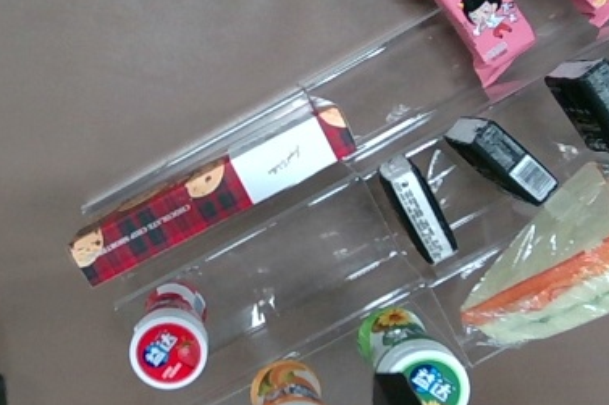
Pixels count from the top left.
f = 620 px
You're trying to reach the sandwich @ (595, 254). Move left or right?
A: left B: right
B
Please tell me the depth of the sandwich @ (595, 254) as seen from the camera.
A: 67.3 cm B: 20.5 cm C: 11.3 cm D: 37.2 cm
D
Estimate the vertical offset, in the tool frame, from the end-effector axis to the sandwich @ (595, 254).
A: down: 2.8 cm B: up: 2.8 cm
A
